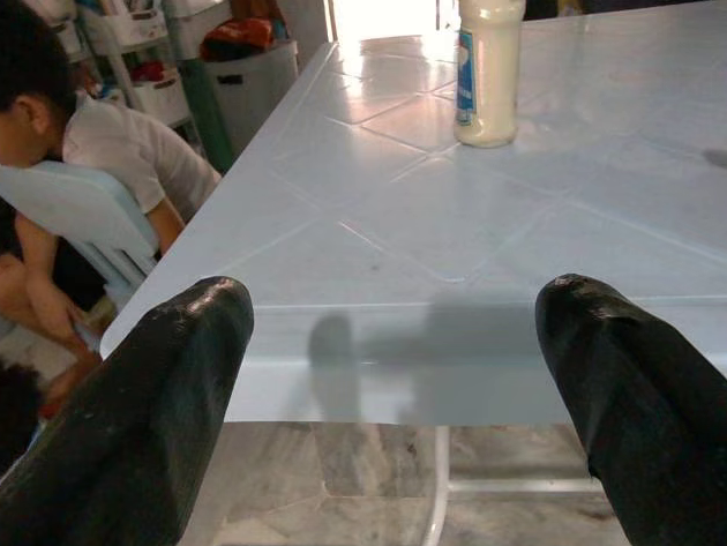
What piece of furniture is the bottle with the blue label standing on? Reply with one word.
Table
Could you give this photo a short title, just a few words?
Bottle on a pale table
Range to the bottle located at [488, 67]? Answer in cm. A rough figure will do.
Roughly 32 centimeters.
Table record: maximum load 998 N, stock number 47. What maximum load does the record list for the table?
The record lists a maximum load of 998 N for the table.
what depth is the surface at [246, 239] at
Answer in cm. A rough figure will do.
Around 28 centimeters.
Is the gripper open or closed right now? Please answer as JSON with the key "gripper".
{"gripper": "open"}
